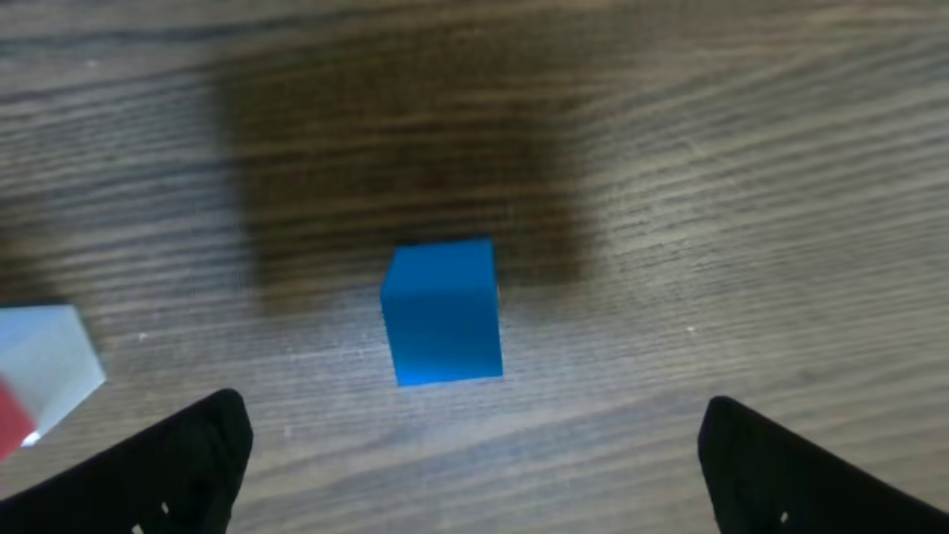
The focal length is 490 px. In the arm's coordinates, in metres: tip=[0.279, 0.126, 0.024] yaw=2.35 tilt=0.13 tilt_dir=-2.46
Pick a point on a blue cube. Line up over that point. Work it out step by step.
Blue cube: at (442, 315)
Where the gripper would land: (473, 377)
Error right in the image ~ -0.007 m
Error up in the image ~ 0.017 m
Image right, in the arm's axes = (cos(yaw), sin(yaw)) = (cos(2.35), sin(2.35)) = (-0.703, 0.711)
Image up, in the arm's axes = (-sin(yaw), cos(yaw)) = (-0.711, -0.703)
Move = error right * image right + error up * image up = -0.007 * (-0.703, 0.711) + 0.017 * (-0.711, -0.703) = (-0.007, -0.017) m
Goal = tip + move = (0.279, 0.126) + (-0.007, -0.017) = (0.272, 0.109) m
Distance to move = sqrt((-0.007)**2 + (-0.017)**2) = 0.018 m
Lined up before moving (within 0.02 m)? 0.018 < 0.02, so yes
